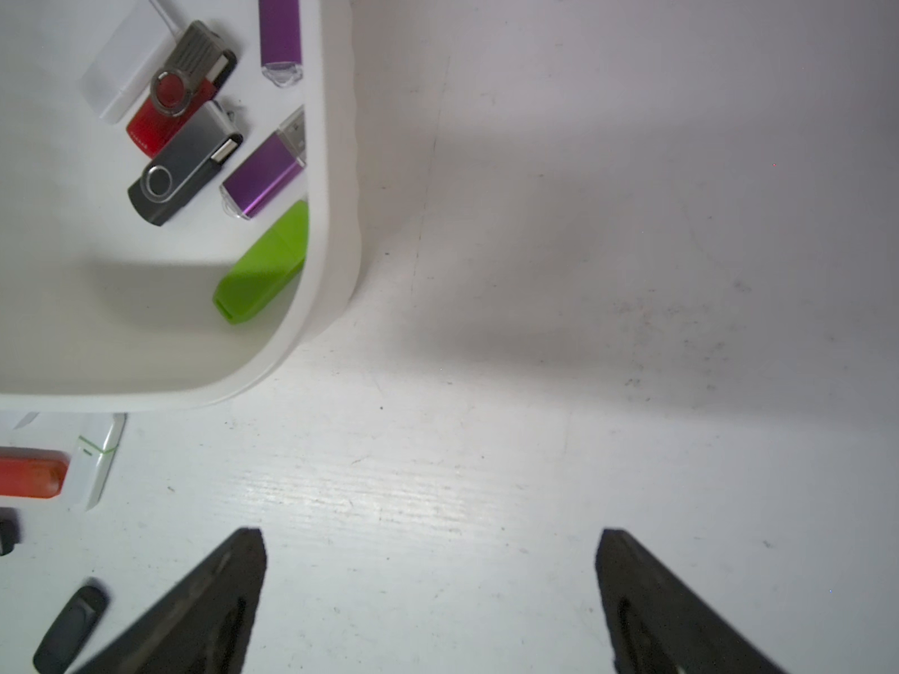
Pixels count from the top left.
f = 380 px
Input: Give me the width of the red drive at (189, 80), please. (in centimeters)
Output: 2.3
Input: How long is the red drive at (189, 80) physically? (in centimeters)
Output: 5.5
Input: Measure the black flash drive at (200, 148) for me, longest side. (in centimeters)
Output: 5.6
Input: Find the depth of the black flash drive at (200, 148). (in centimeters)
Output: 15.8
